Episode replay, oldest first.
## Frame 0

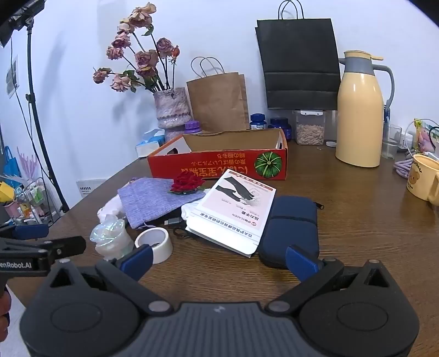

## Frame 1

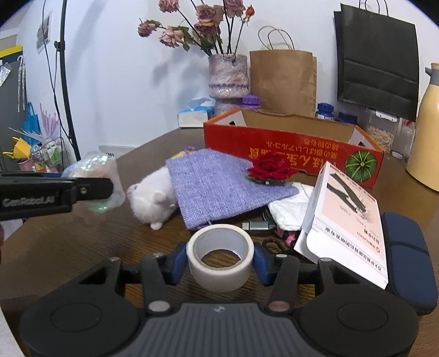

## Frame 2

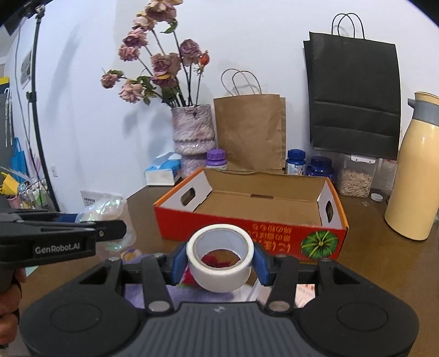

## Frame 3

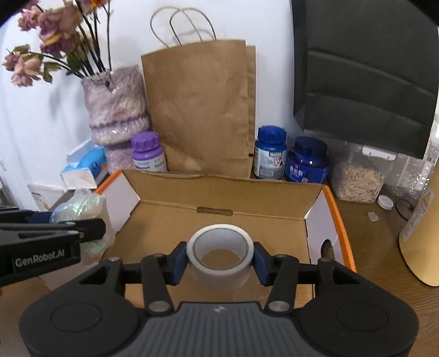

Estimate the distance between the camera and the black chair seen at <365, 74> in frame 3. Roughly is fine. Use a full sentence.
The black chair seen at <365, 74> in frame 3 lies at roughly 19 centimetres from the camera.
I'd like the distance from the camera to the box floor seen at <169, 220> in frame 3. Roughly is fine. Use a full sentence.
The image puts the box floor seen at <169, 220> in frame 3 at a depth of 31 centimetres.
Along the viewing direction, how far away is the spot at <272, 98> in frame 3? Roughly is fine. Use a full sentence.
The spot at <272, 98> in frame 3 appears at a camera distance of 35 centimetres.
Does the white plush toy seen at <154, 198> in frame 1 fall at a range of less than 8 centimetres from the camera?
No
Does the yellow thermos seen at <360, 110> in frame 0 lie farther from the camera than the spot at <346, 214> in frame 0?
Yes
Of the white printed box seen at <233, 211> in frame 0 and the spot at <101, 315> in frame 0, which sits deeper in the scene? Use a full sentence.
Between the white printed box seen at <233, 211> in frame 0 and the spot at <101, 315> in frame 0, the one lying at greater depth is the white printed box seen at <233, 211> in frame 0.
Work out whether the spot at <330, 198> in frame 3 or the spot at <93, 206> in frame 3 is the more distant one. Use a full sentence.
Measured from the camera, the farther of the spot at <330, 198> in frame 3 and the spot at <93, 206> in frame 3 is the spot at <330, 198> in frame 3.
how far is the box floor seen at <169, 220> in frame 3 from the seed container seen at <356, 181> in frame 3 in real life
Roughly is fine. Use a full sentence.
The actual distance between the seed container seen at <356, 181> in frame 3 and the box floor seen at <169, 220> in frame 3 is close to 33 centimetres.
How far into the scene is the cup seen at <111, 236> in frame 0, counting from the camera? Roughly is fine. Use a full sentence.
From the lens, the cup seen at <111, 236> in frame 0 is about 24 centimetres away.
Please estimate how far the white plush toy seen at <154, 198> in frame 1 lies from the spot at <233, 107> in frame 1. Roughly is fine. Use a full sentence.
The distance of the white plush toy seen at <154, 198> in frame 1 from the spot at <233, 107> in frame 1 is about 49 centimetres.
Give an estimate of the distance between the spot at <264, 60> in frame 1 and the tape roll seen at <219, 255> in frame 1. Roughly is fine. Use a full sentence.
The straight-line distance between the spot at <264, 60> in frame 1 and the tape roll seen at <219, 255> in frame 1 is 59 centimetres.
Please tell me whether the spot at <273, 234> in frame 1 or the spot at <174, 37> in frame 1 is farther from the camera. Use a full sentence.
Of the pair the spot at <273, 234> in frame 1 and the spot at <174, 37> in frame 1, the one farther out is the spot at <174, 37> in frame 1.
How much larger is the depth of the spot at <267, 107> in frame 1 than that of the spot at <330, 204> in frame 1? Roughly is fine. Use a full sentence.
The camera's distance to the spot at <267, 107> in frame 1 is greater than its distance to the spot at <330, 204> in frame 1 by 41 centimetres.
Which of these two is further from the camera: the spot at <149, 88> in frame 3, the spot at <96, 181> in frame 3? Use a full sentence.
Of the two, the spot at <149, 88> in frame 3 and the spot at <96, 181> in frame 3, the farther is the spot at <96, 181> in frame 3.
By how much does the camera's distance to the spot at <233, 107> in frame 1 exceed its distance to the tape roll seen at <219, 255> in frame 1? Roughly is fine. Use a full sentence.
Seen from the camera, the spot at <233, 107> in frame 1 lies further off than the tape roll seen at <219, 255> in frame 1 by about 41 centimetres.
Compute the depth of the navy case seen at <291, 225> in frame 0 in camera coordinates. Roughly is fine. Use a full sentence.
Looking through the camera, the navy case seen at <291, 225> in frame 0 is about 25 centimetres away.
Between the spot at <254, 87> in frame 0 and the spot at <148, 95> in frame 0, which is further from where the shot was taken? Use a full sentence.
From the camera's viewpoint, the farther of the spot at <148, 95> in frame 0 and the spot at <254, 87> in frame 0 is the spot at <148, 95> in frame 0.
